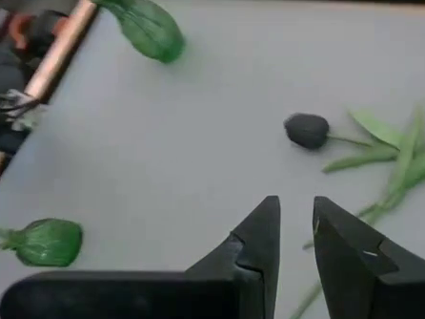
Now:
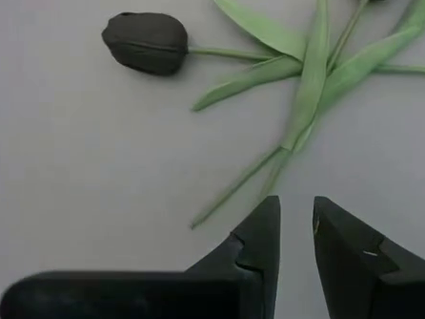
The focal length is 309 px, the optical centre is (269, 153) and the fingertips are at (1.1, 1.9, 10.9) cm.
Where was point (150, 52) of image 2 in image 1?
[305, 133]
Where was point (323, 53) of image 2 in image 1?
[413, 142]
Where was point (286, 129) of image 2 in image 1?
[382, 194]
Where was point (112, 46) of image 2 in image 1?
[288, 128]
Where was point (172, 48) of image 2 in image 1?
[318, 133]
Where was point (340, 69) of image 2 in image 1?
[424, 155]
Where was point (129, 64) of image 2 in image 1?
[292, 139]
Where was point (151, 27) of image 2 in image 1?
[310, 120]
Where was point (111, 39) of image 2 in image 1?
[288, 124]
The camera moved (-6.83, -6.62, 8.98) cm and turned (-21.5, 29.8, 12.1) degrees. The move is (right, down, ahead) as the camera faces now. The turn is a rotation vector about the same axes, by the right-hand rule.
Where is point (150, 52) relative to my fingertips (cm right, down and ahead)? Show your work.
Same point in image 1: (305, 133)
Lens distortion: small
Without the rotation = (305, 133) rotated by (21.5, -29.8, -12.1) degrees = (109, 8)
Disparity in y = 8 - 52 = -44 px
Pixels from centre = 8 - 153 = -145 px
Depth = (focal length * move down - pixels from centre * move ahead) / disparity = (309 * (-6.62) - (-145) * 8.98) / (-44) = (-2045.58 - (-1302.1)) / (-44) = -743.48 / (-44) = 16.9 cm
Right of the camera = (x - centre x) * depth / focal length = (150 - 269) * 16.9 / 309 = -6.5 cm
Down from the camera = (y - centre y) * depth / focal length = (52 - 153) * 16.9 / 309 = -5.5 cm
Offset = (right, down, depth) - fingertips = (-6.5, -5.5, 16.9) - (1.1, 1.9, 10.9) = (-7.6, -7.4, 6.0) cm
Between the fingers? no
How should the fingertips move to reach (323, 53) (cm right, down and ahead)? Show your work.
Same point in image 1: (413, 142)
Lens distortion: small
Without the rotation = (413, 142) rotated by (21.5, -29.8, -12.1) degrees = (229, 9)
Disparity in x = 229 - 323 = -94 px
Pixels from centre = 229 - 269 = -40 px
Depth = (focal length * move right - pixels from centre * move ahead) / disparity = (309 * (-6.83) - (-40) * 8.98) / (-94) = (-2110.47 - (-359.2)) / (-94) = -1751.27 / (-94) = 18.6 cm
Right of the camera = (x - centre x) * depth / focal length = (323 - 269) * 18.6 / 309 = 3.3 cm
Down from the camera = (y - centre y) * depth / focal length = (53 - 153) * 18.6 / 309 = -6.0 cm
Offset = (right, down, depth) - fingertips = (3.3, -6.0, 18.6) - (1.1, 1.9, 10.9) = (2.2, -7.9, 7.7) cm
Between the fingers? no
